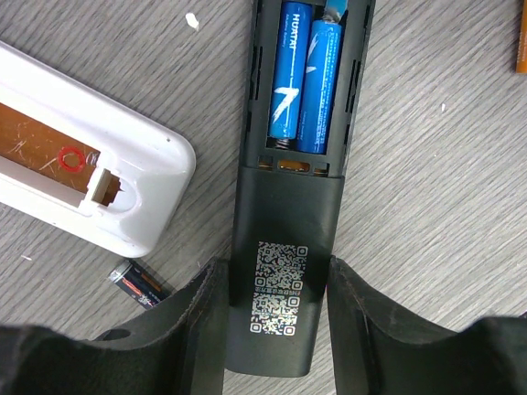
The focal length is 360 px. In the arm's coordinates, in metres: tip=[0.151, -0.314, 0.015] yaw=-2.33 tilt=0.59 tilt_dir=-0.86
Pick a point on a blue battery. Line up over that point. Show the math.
Blue battery: pixel (297, 14)
Going straight down, the gripper lands at: (279, 265)
Gap right in the picture ≈ 0.005 m
Gap up in the picture ≈ 0.092 m
Picture right, in the arm's axes = (cos(yaw), sin(yaw)) = (cos(-2.33), sin(-2.33)) = (-0.688, -0.725)
Picture up, in the arm's axes = (-sin(yaw), cos(yaw)) = (0.725, -0.688)
Move = gap right × picture right + gap up × picture up = 0.005 × (-0.688, -0.725) + 0.092 × (0.725, -0.688) = (0.063, -0.067) m
Goal = tip + move = (0.151, -0.314) + (0.063, -0.067) = (0.214, -0.381) m
Length of the move = √(0.063² + (-0.067)²) = 0.092 m
Lined up already (within 0.02 m)? 0.092 ≥ 0.02, so no
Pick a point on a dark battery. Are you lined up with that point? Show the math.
Dark battery: pixel (128, 274)
Going straight down, the gripper lands at: (279, 265)
Gap right in the picture ≈ -0.061 m
Gap up in the picture ≈ -0.001 m
Picture right, in the arm's axes = (cos(yaw), sin(yaw)) = (cos(-2.33), sin(-2.33)) = (-0.688, -0.725)
Picture up, in the arm's axes = (-sin(yaw), cos(yaw)) = (0.725, -0.688)
Move = gap right × picture right + gap up × picture up = -0.061 × (-0.688, -0.725) + (-0.001) × (0.725, -0.688) = (0.041, 0.045) m
Goal = tip + move = (0.151, -0.314) + (0.041, 0.045) = (0.192, -0.269) m
Length of the move = √(0.041² + 0.045²) = 0.061 m
Lined up (within 0.02 m)? 0.061 ≥ 0.02, so no
